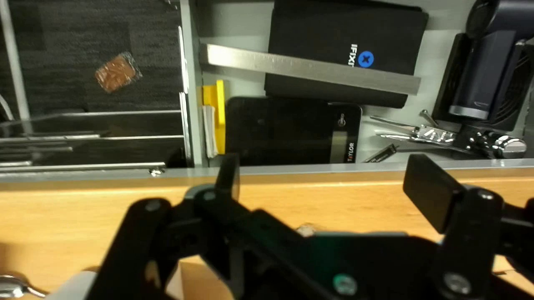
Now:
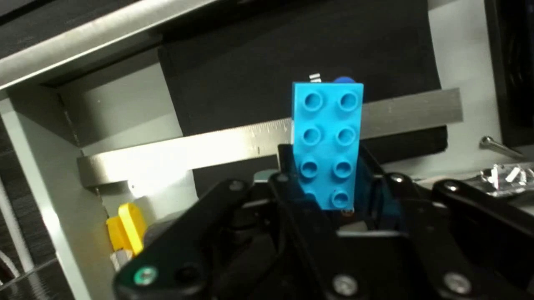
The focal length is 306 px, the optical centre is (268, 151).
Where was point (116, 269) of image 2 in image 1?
[204, 116]
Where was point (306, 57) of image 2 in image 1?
[352, 32]
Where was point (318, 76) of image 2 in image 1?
[355, 46]
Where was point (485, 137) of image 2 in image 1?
[424, 110]
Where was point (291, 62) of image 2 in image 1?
[343, 32]
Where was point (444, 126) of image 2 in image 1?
[406, 95]
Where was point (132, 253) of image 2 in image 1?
[216, 109]
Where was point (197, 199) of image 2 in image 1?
[264, 93]
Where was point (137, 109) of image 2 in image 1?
[242, 25]
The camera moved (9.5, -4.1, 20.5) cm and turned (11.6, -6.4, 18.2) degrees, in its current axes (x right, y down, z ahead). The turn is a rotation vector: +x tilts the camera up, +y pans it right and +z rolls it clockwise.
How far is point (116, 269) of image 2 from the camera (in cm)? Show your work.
In image 1: (204, 116)
Lens distortion: small
Without the rotation = (204, 116) rotated by (-11.6, 6.4, -18.2) degrees = (241, 193)
Disparity in x = 241 − 116 = 125 px
Pixels from centre = 241 − 268 = -27 px
Depth = (focal length × move right − pixels from centre × move ahead) ÷ disparity = (306 × 9.5 − (-27) × 20.5) ÷ 125 = (2907 − (-553.5)) ÷ 125 = 3460.5 ÷ 125 = 27.7 cm
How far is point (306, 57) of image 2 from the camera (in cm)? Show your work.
In image 1: (352, 32)
Lens distortion: small
Without the rotation = (352, 32) rotated by (-11.6, 6.4, -18.2) degrees = (352, 71)
Disparity in x = 352 − 306 = 46 px
Pixels from centre = 352 − 268 = 84 px
Depth = (focal length × move right − pixels from centre × move ahead) ÷ disparity = (306 × 9.5 − 84 × 20.5) ÷ 46 = (2907 − 1722) ÷ 46 = 1185 ÷ 46 = 25.8 cm
